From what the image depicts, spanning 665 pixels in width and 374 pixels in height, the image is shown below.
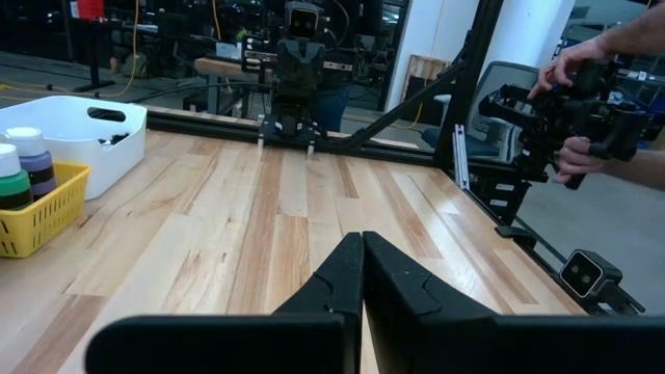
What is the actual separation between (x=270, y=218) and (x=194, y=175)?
170 millimetres

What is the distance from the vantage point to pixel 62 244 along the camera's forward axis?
0.339 meters

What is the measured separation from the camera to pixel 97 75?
403.0cm

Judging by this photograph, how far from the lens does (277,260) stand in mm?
379

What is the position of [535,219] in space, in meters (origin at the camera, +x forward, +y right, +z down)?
(2.741, 1.649, 0.241)

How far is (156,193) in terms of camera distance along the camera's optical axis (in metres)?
0.464

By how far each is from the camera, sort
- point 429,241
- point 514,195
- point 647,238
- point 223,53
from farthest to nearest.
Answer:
point 647,238 > point 223,53 > point 514,195 > point 429,241

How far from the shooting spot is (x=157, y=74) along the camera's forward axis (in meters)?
4.315

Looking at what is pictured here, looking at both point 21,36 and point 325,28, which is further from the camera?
point 21,36

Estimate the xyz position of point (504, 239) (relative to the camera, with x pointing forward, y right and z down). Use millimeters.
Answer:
(519, 263, 76)

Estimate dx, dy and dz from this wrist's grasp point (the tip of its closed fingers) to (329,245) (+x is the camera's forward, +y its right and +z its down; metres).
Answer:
(0.314, -0.016, 0.050)

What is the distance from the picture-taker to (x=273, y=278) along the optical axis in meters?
0.349

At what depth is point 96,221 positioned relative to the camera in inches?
15.05

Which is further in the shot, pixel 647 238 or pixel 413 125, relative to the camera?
pixel 413 125

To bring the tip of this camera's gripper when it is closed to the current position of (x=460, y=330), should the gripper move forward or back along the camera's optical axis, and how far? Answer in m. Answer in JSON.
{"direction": "back", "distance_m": 0.067}

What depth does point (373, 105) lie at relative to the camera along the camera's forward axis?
4.931 m

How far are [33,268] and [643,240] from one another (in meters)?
3.696

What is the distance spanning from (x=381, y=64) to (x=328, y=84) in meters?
1.400

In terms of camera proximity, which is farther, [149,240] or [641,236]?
[641,236]

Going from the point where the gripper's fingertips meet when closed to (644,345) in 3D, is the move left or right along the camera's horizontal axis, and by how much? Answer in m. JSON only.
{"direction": "right", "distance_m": 0.023}

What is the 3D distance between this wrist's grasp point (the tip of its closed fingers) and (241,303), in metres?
0.239

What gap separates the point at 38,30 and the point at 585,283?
6.042 meters

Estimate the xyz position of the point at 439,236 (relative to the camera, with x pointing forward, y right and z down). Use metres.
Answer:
(0.492, 0.153, 0.067)

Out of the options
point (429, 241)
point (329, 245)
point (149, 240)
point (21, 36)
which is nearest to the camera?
point (149, 240)

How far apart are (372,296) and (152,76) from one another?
503.8 cm

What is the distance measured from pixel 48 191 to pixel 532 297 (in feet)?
1.806

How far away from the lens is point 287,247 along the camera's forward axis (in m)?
0.403
